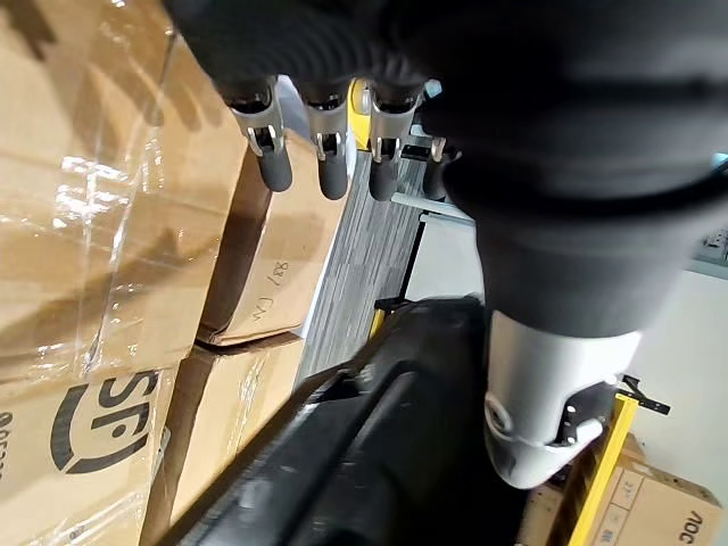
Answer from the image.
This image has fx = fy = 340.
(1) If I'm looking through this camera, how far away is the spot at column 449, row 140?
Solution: Approximately 7.0 centimeters.
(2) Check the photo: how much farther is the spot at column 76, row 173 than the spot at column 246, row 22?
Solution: Close to 9.9 centimeters.
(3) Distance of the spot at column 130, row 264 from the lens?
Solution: The spot at column 130, row 264 sits about 20.6 centimeters away.
